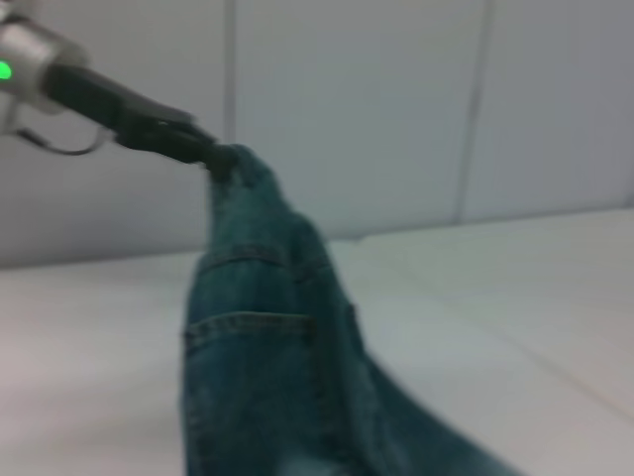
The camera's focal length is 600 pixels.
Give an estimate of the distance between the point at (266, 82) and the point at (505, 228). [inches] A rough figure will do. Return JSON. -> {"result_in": 18}
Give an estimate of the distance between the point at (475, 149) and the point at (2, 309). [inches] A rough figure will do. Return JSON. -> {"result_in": 26}
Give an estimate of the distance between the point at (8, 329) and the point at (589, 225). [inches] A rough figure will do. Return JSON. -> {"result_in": 34}
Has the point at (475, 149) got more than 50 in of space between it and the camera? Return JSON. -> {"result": false}
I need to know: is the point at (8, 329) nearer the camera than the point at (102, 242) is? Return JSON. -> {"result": true}
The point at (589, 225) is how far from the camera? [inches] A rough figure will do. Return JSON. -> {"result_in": 40}
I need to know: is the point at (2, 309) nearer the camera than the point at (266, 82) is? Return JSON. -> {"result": true}
